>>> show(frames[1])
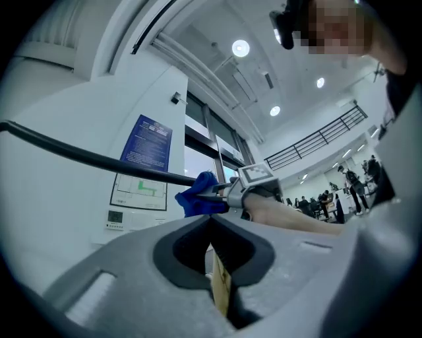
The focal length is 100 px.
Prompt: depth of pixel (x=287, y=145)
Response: Estimated at 4129 mm.

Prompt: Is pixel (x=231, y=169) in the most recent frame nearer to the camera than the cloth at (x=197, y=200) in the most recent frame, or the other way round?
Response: The cloth at (x=197, y=200) in the most recent frame is closer to the camera.

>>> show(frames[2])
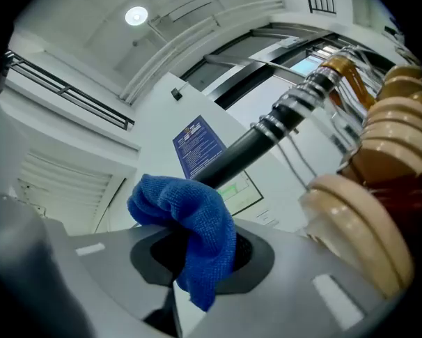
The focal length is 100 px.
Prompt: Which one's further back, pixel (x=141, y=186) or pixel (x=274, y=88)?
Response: Pixel (x=274, y=88), by depth.

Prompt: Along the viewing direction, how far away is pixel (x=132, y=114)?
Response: I'd say 2032 mm.

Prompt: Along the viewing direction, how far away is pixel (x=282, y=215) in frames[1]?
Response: Around 140 mm.

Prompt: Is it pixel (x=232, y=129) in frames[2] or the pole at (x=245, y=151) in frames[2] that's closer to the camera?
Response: The pole at (x=245, y=151) in frames[2] is closer to the camera.

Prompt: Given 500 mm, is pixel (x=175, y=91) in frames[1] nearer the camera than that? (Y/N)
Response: N

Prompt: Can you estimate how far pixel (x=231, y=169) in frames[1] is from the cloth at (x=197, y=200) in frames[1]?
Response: Estimated: 2107 mm.

